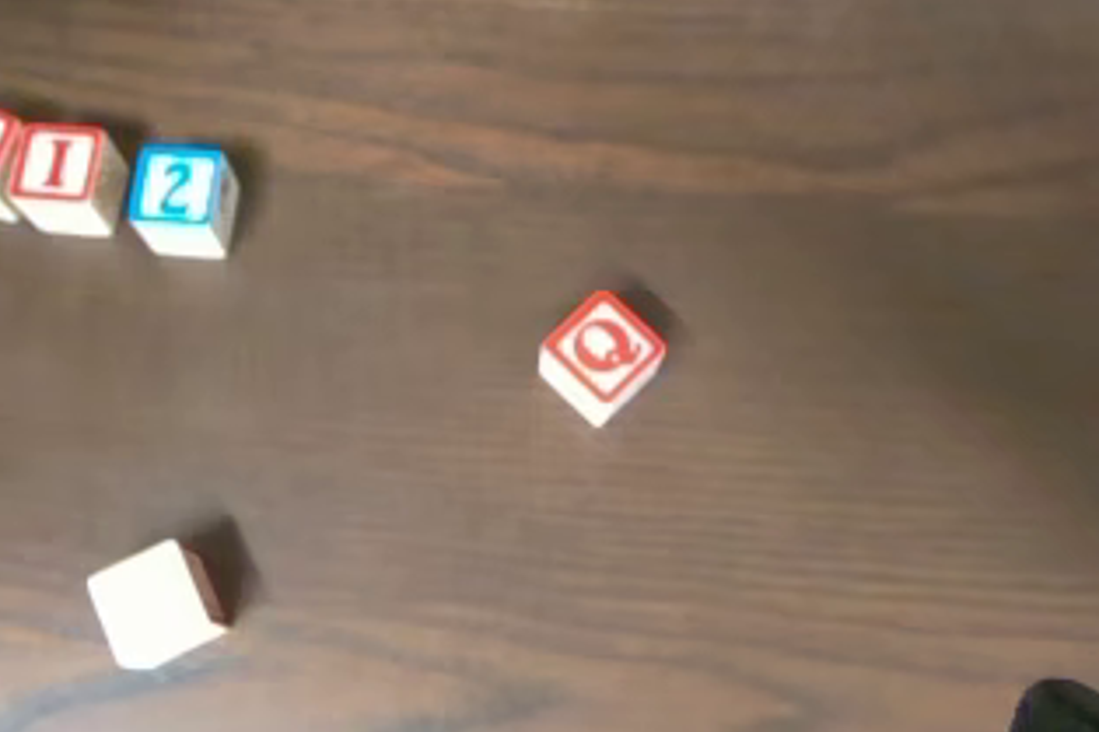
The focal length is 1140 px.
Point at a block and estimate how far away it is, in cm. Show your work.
Pixel: (603, 348)
Endpoints: (563, 394), (640, 317)
Apparent span = √((640 − 563)² + (394 − 317)²) = 109 px
Actual span ≈ 3.6 cm
Distance from the camera = focal length × actual span ÷ apparent span = 1140 × 3.6 ÷ 109 = 37.7 cm
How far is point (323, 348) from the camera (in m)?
0.41
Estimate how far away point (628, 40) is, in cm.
43.9
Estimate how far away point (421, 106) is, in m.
0.44
